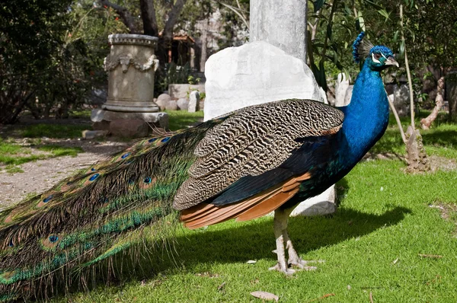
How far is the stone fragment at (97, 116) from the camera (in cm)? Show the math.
Edges: (90, 115), (104, 115)
Actual span ≈ 24.0 cm
Apparent span = 104 − 90 = 14 px
Focal length ≈ 530 px
Distance = focal length × actual span / apparent span = 530 × 24.0 / 14 = 908.6 cm
